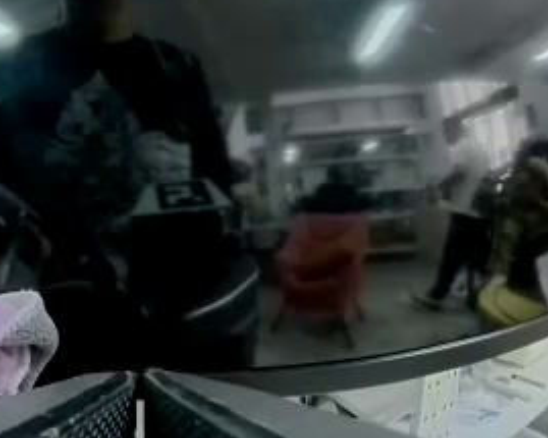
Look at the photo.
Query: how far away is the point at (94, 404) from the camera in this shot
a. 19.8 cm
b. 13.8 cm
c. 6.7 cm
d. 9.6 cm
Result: c.
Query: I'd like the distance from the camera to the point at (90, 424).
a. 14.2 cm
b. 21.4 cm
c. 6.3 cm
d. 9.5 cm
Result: c.
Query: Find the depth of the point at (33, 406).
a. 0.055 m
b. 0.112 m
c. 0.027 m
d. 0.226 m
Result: a.
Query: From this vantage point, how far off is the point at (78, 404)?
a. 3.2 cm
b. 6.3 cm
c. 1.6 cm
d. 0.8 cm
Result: b.
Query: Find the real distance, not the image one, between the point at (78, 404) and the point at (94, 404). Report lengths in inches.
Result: 0.2 in.
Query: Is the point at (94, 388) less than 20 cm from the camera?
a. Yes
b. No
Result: a.
